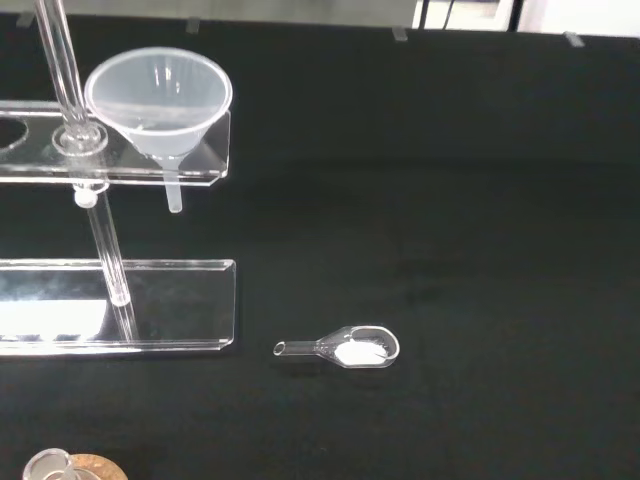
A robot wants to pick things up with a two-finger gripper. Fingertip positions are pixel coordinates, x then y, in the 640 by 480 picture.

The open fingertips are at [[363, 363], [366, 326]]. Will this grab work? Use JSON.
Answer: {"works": true}

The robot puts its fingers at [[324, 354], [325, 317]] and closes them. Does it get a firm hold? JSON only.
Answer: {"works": false, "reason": "slips"}

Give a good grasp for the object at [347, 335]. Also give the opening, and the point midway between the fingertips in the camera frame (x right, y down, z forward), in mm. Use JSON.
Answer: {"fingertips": [[356, 318], [358, 375]], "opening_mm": 59, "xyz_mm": [30, 91, 529]}

